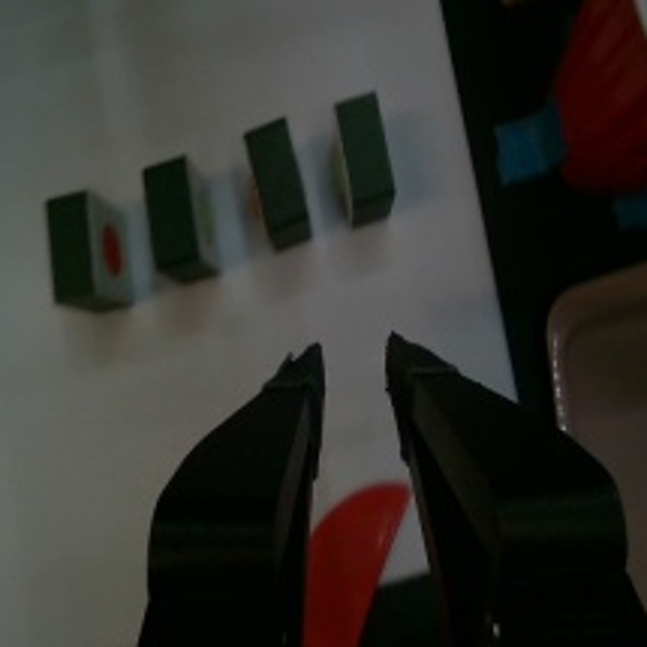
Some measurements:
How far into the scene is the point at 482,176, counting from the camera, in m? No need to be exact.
About 0.24 m
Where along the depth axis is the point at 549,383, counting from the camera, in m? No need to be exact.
About 0.23 m
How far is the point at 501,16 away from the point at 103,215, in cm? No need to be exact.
About 22 cm
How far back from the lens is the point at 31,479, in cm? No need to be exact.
About 24 cm
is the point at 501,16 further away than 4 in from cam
Yes
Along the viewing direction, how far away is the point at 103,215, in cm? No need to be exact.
About 22 cm
